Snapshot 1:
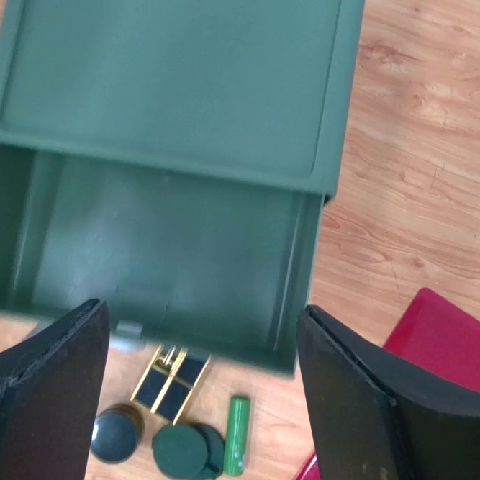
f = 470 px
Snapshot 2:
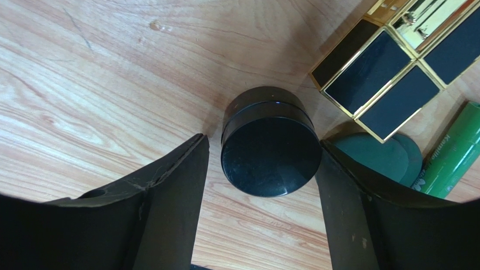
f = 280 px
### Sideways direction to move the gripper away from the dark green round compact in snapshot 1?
Right

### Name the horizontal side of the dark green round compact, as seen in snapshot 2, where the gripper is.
Left

